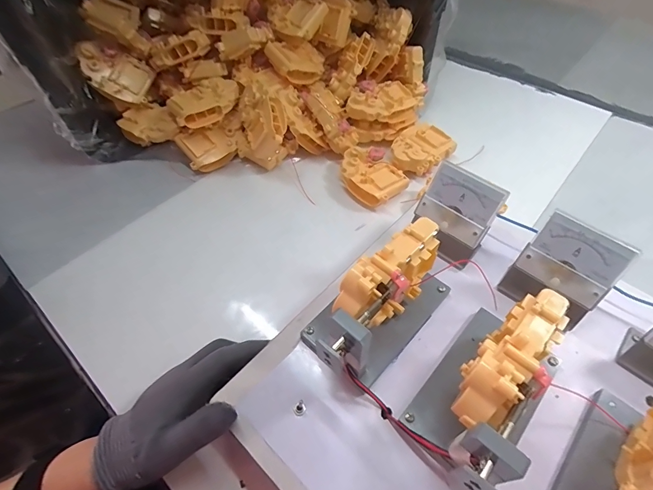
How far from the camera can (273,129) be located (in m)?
0.46

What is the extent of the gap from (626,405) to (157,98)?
0.65m

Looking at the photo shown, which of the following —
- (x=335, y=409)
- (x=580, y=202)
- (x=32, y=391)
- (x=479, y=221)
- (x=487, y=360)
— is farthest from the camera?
(x=32, y=391)

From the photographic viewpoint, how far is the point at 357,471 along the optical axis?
0.797 ft

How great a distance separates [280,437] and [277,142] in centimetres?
34.3

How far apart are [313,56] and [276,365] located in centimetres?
47.8

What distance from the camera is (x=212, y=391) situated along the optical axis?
279 mm

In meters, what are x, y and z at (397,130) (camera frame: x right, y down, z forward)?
(0.105, -0.168, 0.527)

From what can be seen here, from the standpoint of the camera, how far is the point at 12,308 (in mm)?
444

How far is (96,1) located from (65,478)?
0.56m

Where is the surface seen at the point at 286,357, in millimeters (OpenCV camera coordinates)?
(-32, 90, 290)

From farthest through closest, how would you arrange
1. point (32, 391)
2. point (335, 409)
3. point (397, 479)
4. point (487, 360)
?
point (32, 391) > point (335, 409) > point (397, 479) > point (487, 360)

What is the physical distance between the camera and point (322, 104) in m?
0.48

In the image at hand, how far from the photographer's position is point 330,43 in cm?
54.4

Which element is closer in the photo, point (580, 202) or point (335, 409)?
point (335, 409)

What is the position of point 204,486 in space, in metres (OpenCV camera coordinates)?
(-0.100, 0.200, 0.297)

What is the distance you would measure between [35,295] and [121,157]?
22.3cm

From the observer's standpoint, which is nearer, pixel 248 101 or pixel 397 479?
pixel 397 479

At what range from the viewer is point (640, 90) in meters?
0.65

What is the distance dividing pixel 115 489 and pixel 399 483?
0.673 ft

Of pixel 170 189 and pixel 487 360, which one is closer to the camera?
pixel 487 360

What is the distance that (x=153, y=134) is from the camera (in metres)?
0.51

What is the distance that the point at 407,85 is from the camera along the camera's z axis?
532 mm
